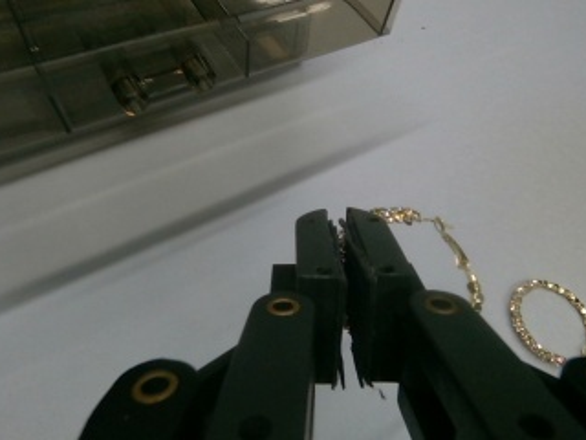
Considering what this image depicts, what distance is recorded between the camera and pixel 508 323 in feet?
0.64

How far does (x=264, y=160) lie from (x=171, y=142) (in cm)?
5.6

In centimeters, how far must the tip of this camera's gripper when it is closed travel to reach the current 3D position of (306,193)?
11.2

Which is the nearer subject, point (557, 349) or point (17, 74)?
point (17, 74)

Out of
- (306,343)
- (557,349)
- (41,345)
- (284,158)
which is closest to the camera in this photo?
(306,343)

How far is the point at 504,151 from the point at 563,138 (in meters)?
0.05

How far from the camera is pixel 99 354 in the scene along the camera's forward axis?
16.9 centimetres

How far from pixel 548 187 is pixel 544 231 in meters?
0.04

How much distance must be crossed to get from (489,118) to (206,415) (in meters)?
0.28

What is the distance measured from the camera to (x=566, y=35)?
0.34 meters

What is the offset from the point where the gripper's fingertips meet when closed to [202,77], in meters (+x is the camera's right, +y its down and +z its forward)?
(-0.043, -0.058, 0.029)

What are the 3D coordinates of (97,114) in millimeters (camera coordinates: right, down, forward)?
(-70, -38, 142)

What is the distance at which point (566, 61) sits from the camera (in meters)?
0.32

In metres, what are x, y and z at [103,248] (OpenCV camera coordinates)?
(-0.092, 0.014, 0.194)

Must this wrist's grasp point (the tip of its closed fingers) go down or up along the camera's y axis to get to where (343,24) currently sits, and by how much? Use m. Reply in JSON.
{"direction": "up", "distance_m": 0.091}

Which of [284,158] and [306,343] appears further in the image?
[284,158]

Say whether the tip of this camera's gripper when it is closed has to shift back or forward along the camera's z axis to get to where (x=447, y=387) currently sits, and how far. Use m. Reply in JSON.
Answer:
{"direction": "back", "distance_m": 0.056}

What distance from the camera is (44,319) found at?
174mm

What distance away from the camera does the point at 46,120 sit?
13.4 cm

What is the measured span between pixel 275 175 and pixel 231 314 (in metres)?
0.08

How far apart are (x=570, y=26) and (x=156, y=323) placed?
40.8 cm

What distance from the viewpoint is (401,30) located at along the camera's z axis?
314 millimetres

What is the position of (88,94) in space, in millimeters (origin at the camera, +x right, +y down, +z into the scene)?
(-69, -42, 134)

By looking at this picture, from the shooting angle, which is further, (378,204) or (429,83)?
(429,83)

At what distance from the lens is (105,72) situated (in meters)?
0.13

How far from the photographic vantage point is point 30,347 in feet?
0.55

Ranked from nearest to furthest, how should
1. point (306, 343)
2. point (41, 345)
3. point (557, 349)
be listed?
point (306, 343) < point (41, 345) < point (557, 349)
